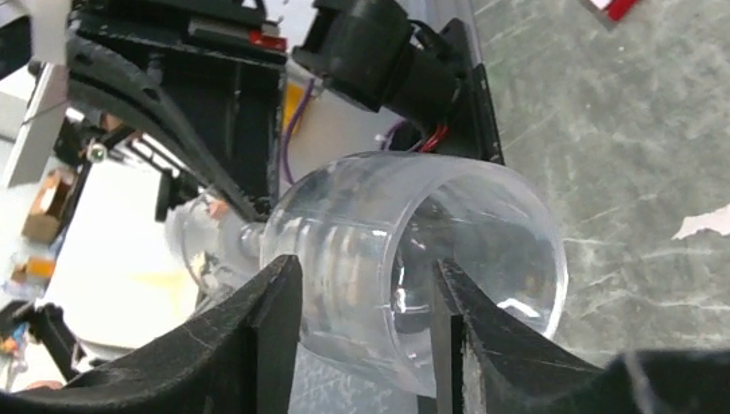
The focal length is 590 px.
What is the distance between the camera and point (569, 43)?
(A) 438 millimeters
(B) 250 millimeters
A
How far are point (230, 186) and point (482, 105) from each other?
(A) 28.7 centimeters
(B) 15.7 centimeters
A
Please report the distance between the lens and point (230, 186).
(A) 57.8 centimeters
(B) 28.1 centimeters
B
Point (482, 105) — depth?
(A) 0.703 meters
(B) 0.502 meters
B
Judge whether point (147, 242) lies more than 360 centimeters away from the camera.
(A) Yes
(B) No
B
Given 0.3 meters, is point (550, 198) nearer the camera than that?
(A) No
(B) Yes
A
